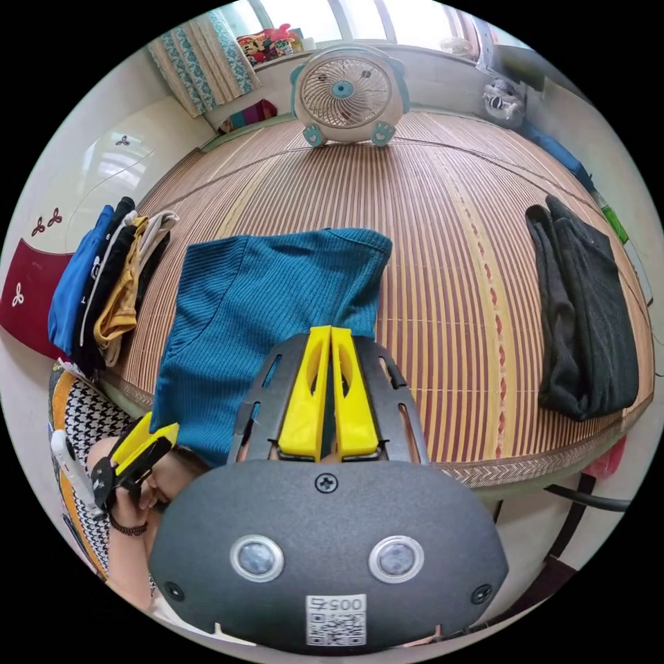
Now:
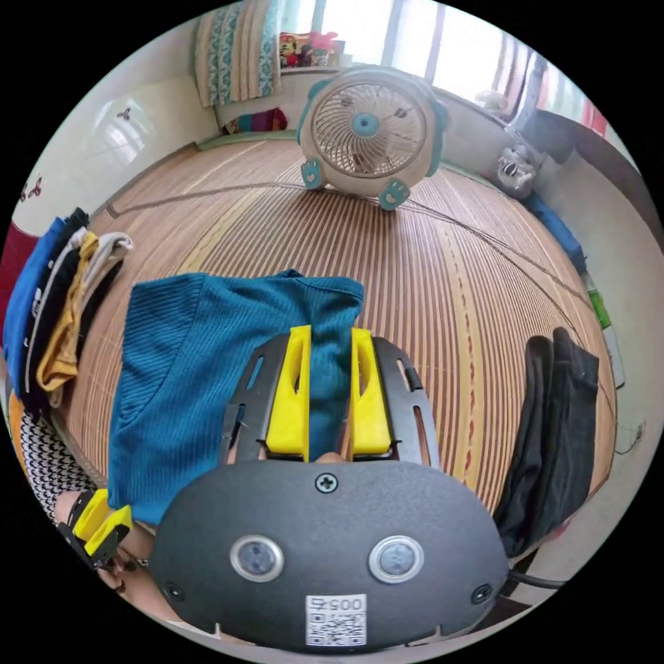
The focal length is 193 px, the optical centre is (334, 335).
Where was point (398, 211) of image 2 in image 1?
[390, 145]
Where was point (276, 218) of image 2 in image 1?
[293, 171]
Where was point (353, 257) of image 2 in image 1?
[359, 178]
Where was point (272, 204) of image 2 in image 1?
[288, 164]
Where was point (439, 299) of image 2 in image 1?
[434, 191]
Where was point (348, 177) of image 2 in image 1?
[343, 130]
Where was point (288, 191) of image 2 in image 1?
[298, 153]
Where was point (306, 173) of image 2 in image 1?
[309, 136]
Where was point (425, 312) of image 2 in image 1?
[424, 198]
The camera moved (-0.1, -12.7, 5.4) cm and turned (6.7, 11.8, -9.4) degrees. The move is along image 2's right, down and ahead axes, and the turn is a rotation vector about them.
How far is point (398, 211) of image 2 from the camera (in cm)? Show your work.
Match in image 1: (390, 145)
Lens distortion: too large to triangulate
Estimated depth ~ 32.8 cm
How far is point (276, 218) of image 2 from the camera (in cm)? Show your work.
Match in image 1: (293, 171)
Lens distortion: too large to triangulate
Estimated depth ~ 28.0 cm
